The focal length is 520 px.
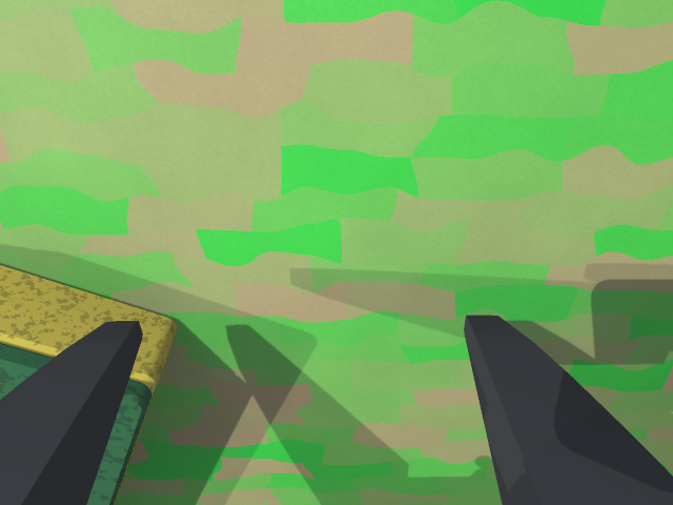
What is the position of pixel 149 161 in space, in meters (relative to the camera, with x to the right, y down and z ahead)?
(-0.044, -0.021, 0.123)

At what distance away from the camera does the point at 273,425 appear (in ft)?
0.581

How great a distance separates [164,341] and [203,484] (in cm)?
8.5

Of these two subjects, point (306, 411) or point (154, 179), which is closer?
point (154, 179)

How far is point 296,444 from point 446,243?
95 mm

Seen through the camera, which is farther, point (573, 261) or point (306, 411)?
point (306, 411)

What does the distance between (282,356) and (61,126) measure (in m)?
0.086

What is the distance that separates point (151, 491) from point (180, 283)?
0.105 metres

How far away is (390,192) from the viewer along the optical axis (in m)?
0.126

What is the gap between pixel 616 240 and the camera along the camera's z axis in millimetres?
134

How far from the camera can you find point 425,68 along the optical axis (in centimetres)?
11.0

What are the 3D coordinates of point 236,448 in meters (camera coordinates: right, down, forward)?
(-0.036, 0.069, 0.184)

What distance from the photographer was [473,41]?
0.107 m

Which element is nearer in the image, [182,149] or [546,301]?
[182,149]

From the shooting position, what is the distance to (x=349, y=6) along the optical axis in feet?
0.339

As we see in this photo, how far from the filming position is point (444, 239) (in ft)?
0.440

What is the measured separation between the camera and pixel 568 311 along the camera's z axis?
14.7cm
